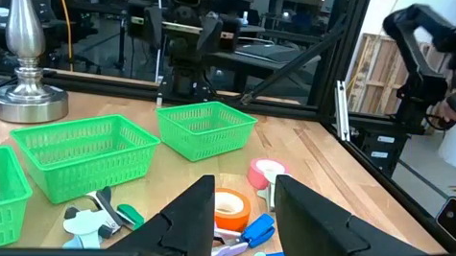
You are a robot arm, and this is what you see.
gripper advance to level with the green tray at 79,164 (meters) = 0.222
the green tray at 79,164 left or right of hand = left
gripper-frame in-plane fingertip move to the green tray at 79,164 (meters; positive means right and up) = (-0.165, -0.097)
